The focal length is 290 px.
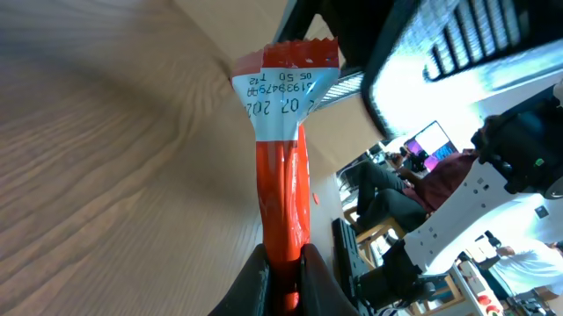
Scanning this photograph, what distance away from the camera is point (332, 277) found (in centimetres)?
7.0

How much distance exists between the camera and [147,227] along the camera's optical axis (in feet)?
1.004

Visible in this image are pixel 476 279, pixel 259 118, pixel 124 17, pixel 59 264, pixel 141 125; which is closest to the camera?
pixel 259 118

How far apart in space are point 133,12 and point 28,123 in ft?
1.472

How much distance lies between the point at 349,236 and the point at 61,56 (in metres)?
0.625

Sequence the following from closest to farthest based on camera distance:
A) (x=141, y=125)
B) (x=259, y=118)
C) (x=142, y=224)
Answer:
(x=259, y=118)
(x=142, y=224)
(x=141, y=125)

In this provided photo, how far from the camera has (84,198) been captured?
0.274 m

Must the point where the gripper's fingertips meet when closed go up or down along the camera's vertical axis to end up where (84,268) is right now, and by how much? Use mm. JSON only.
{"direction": "down", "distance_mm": 58}

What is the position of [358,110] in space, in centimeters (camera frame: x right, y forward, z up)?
(24.3, 93.5, 15.8)

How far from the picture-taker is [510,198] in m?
0.326

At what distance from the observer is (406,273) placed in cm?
45.3

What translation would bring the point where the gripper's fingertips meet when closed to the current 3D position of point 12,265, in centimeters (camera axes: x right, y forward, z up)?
(-19.5, 11.0, -4.4)

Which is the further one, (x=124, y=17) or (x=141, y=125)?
(x=124, y=17)

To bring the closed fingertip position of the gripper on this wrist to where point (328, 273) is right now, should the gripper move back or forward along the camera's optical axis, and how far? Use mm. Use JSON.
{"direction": "back", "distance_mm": 23}

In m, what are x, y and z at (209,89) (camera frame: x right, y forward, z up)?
(-0.175, 0.672, 0.163)

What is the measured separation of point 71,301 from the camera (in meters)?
0.216

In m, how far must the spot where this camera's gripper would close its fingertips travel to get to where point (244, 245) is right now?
0.326

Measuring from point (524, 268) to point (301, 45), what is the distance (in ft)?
10.316

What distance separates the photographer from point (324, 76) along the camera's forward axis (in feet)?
0.286

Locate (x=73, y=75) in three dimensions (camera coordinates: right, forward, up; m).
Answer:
(-0.274, 0.368, 0.109)

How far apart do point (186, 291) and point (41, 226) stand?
5.59 inches

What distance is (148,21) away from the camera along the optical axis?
0.649 meters

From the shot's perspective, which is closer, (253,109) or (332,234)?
(253,109)

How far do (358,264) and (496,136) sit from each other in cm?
37.1

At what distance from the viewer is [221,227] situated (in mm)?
392

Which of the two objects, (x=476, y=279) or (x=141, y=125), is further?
(x=476, y=279)
